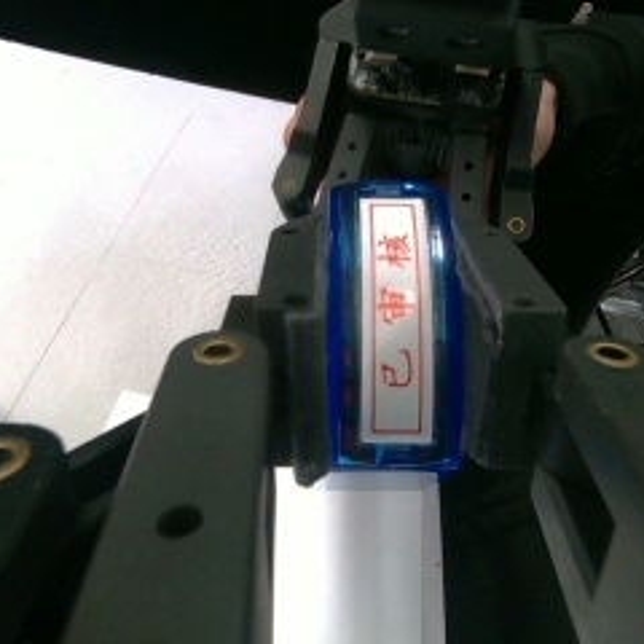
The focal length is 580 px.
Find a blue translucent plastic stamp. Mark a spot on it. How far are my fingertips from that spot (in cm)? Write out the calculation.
Where the fingertips would meet: pixel (369, 297), depth ~ 10.8 cm
Blue translucent plastic stamp: pixel (393, 275), depth ~ 10.8 cm
Forward = object depth - fingertip depth = 10.8 - 10.8 = 0.0 cm
Right of the fingertips ~ 0.4 cm
Down from the fingertips ~ -0.4 cm
Straight-line distance = sqrt(forward**2 + right**2 + down**2) = sqrt(0.0**2 + 0.4**2 + (-0.4)**2) = 0.6 cm
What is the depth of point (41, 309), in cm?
30.4
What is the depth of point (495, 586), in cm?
24.8
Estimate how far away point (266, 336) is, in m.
0.089
